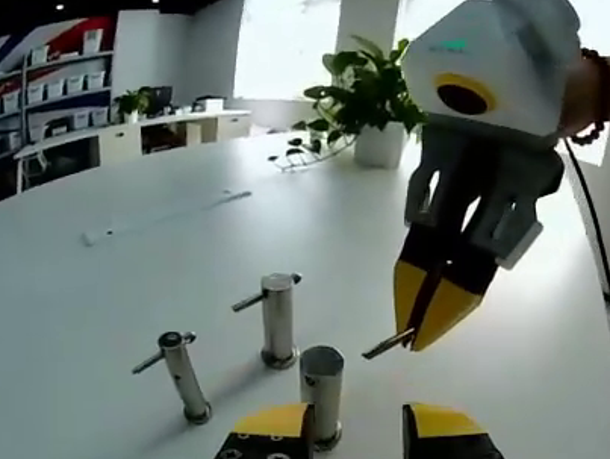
The surface at [423, 361] is at a depth of 21 centimeters.
From where the picture was taken, the surface at [306, 409] is about 10 centimeters away.
The surface at [389, 434] appears at a camera distance of 16 centimeters.
The distance between the lens and the surface at [171, 31] is 459 centimeters.
